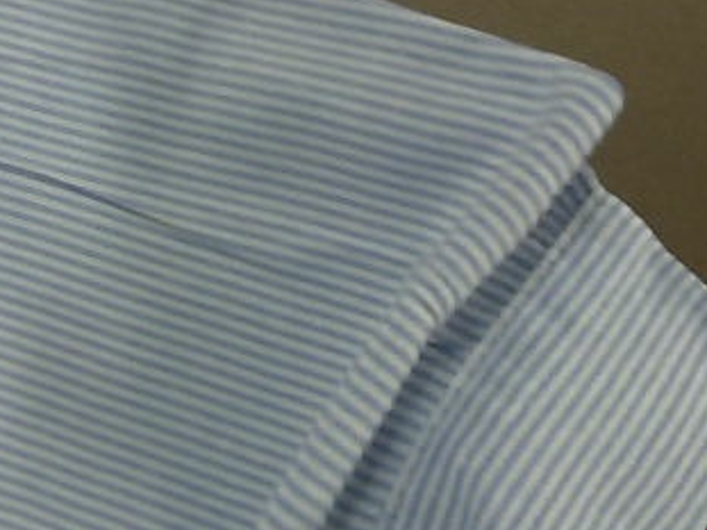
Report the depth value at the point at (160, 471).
About 18.8 centimetres from the camera.
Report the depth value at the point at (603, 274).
About 16.6 centimetres from the camera.
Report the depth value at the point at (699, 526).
About 16.1 centimetres from the camera.
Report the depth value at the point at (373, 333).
About 16.7 centimetres from the camera.
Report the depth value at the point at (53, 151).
About 19.4 centimetres from the camera.
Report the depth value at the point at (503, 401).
About 16.0 centimetres from the camera.
